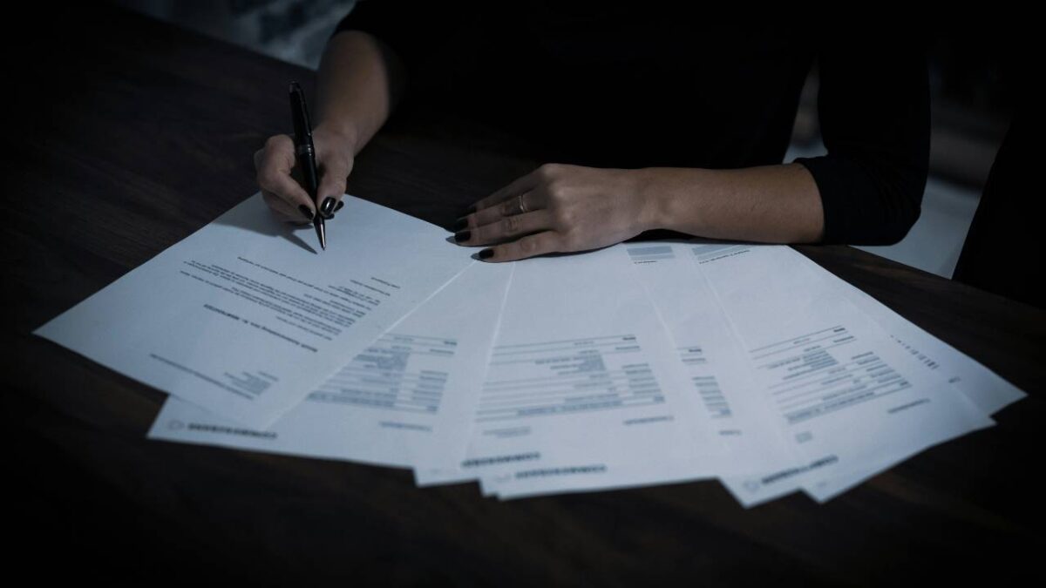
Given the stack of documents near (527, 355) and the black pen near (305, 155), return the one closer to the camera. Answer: The stack of documents
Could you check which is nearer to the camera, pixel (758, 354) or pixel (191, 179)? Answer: Pixel (758, 354)
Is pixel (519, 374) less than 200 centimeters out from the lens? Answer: Yes
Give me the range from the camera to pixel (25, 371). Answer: About 68.3 centimeters
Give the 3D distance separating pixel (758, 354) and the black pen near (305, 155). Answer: About 38.3 centimeters
